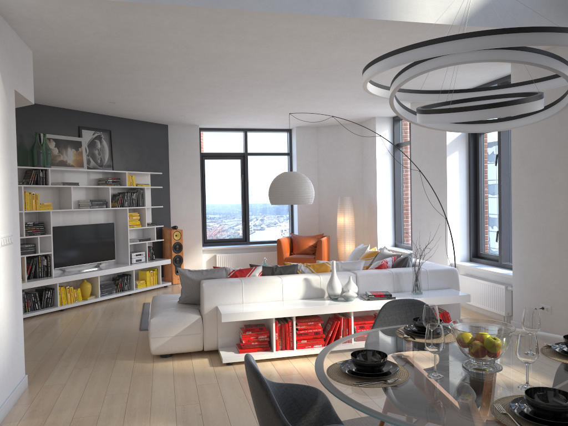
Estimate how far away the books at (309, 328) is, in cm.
489.4
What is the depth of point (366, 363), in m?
2.12
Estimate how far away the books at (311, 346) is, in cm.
489.5
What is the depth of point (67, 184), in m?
7.33
